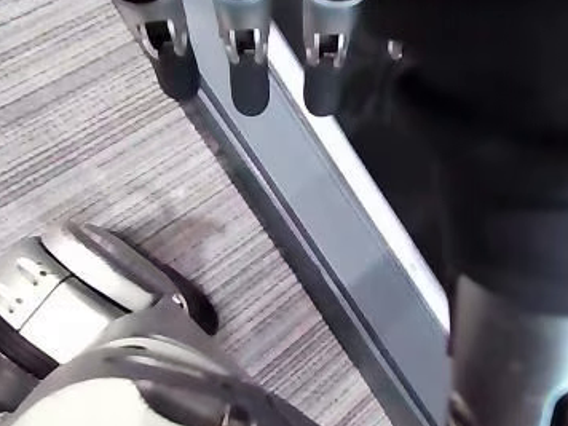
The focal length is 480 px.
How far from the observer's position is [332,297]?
0.489m

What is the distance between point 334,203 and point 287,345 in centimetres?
20.3

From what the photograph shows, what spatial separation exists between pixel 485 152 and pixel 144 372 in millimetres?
128

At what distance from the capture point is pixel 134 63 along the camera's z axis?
0.584 meters

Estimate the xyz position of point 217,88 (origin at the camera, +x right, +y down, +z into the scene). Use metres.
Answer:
(-0.064, -0.121, 0.474)

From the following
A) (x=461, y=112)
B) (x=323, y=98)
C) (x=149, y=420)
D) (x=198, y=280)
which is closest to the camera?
(x=461, y=112)

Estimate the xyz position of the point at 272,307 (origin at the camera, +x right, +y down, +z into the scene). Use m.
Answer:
(-0.014, 0.115, 0.588)

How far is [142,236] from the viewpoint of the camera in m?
0.560

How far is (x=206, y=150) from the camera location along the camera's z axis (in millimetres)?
593

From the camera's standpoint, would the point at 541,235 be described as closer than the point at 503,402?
Yes

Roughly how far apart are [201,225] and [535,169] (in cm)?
53.5

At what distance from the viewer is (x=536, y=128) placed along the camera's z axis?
0.191 ft

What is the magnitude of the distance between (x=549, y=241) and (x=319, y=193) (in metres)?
0.422

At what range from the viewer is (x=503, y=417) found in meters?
0.089

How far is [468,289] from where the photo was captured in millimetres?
78

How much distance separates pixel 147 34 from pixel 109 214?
441 millimetres

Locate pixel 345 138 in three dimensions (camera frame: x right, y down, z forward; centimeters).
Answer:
(6.4, -7.8, 49.9)

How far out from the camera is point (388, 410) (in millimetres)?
598

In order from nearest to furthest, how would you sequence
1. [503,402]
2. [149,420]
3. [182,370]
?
[503,402], [149,420], [182,370]

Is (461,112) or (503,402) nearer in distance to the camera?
(461,112)

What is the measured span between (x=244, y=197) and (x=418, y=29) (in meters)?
0.538

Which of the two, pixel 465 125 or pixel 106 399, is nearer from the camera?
pixel 465 125

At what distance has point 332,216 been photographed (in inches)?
19.18
